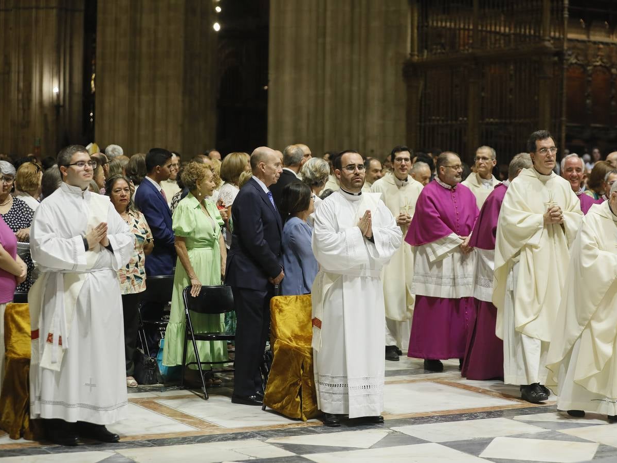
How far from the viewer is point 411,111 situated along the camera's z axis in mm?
27648

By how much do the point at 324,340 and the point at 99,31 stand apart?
25.1 meters

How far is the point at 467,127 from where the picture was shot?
26.6 meters

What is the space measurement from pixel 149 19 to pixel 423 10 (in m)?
8.40

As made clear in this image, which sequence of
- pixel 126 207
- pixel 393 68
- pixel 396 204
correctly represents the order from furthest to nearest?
pixel 393 68 > pixel 396 204 > pixel 126 207

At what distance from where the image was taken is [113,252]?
1047 cm

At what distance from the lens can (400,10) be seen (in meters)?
27.3

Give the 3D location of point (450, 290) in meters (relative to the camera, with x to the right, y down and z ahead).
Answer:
(1.24, 0.52, 15.40)

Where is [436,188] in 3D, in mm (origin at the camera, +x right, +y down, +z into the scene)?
(1133, -384, 15571)

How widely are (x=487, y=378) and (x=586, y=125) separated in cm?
1525

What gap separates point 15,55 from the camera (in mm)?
43989

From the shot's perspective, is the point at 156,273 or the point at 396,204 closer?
the point at 156,273

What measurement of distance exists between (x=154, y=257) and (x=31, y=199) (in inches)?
45.1

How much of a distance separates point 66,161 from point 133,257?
289 centimetres

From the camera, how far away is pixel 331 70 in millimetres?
27879

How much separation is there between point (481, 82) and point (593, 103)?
13.4ft

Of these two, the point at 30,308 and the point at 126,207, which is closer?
the point at 30,308

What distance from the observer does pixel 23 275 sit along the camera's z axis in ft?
37.3

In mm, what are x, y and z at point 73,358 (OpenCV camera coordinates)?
(-1354, 731, 10179)

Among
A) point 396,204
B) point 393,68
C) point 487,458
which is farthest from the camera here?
point 393,68

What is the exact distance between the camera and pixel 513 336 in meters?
13.4

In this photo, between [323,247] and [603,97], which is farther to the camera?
[603,97]

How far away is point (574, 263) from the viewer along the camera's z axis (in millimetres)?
11805
